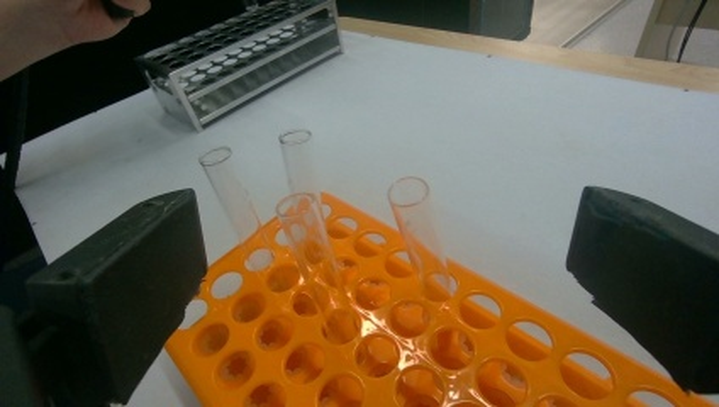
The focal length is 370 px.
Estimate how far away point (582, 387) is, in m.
0.138
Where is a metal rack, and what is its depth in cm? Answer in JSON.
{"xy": [206, 72], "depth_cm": 41.8}
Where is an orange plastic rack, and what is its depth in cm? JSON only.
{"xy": [480, 351], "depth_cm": 15.1}
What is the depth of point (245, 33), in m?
0.450
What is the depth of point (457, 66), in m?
0.451
